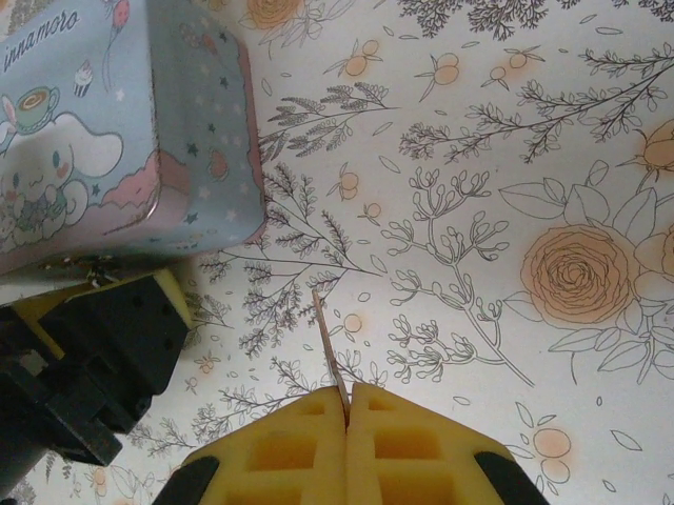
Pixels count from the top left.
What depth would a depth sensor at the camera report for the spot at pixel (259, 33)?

0.240 meters

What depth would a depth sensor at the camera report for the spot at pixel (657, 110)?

0.151 meters

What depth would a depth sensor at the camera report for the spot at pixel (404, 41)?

0.198 meters

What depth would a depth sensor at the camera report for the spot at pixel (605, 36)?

0.161 meters

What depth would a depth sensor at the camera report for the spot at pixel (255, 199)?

0.214 meters

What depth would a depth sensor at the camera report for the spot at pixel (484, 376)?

0.169 meters

